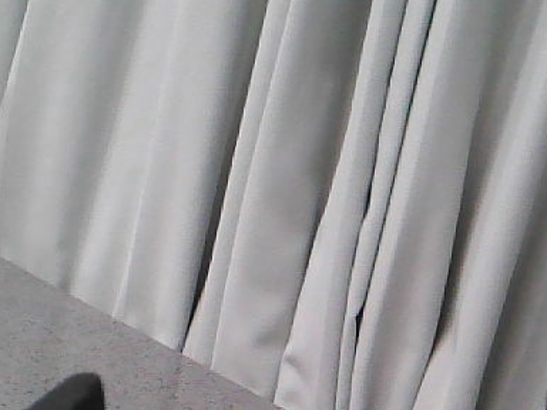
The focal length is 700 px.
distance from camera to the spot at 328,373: 68.2 centimeters
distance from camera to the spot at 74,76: 86.0 centimeters
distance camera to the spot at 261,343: 73.4 centimeters
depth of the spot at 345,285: 66.4 centimeters
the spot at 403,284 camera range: 63.8 centimeters
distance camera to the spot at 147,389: 69.1 centimeters
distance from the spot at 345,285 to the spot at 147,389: 21.9 centimeters
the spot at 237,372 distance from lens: 74.8 centimeters
